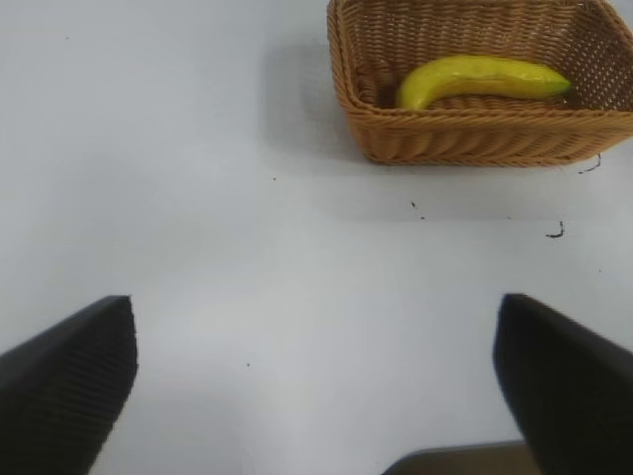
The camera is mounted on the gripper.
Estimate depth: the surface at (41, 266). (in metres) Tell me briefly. Measured from the camera, the surface at (41, 266) is 0.36 metres away.
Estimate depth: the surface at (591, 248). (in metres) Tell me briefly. Measured from the camera, the surface at (591, 248) is 0.39 metres away.
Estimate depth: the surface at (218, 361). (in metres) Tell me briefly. Measured from the camera, the surface at (218, 361) is 0.32 metres away.
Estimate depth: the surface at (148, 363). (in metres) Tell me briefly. Measured from the camera, the surface at (148, 363) is 0.32 metres away.
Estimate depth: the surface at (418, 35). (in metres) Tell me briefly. Measured from the camera, the surface at (418, 35) is 0.48 metres away.
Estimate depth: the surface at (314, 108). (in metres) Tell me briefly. Measured from the camera, the surface at (314, 108) is 0.47 metres away.
